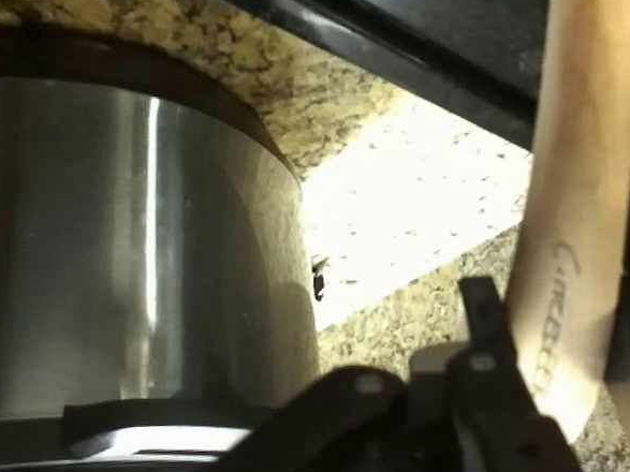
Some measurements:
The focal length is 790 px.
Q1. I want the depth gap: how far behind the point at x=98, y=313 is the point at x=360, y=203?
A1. 8.7 inches

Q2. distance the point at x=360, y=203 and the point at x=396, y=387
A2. 15.4 inches

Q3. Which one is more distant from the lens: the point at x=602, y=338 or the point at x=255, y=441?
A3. The point at x=602, y=338

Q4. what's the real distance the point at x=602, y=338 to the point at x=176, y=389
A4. 6.9 inches

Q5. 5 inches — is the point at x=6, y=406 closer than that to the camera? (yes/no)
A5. No

